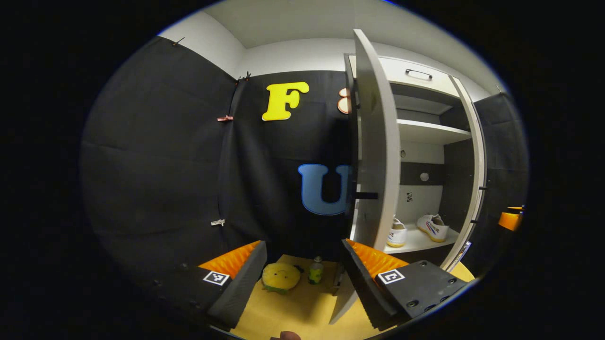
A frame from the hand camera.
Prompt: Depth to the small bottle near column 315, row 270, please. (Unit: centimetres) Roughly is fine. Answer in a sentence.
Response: The small bottle near column 315, row 270 has a depth from the camera of 54 centimetres.

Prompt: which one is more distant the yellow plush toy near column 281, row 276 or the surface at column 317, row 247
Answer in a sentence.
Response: Of the yellow plush toy near column 281, row 276 and the surface at column 317, row 247, the camera is farther from the surface at column 317, row 247.

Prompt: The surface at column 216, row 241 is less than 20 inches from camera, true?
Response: Nope.

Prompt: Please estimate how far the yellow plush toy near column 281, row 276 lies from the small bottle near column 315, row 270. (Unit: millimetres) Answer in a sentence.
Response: The distance separating the yellow plush toy near column 281, row 276 and the small bottle near column 315, row 270 is roughly 155 millimetres.

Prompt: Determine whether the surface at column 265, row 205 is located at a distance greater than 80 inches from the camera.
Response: Nope.

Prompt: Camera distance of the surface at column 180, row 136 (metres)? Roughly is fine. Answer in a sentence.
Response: The distance from the camera to the surface at column 180, row 136 is 0.54 metres.

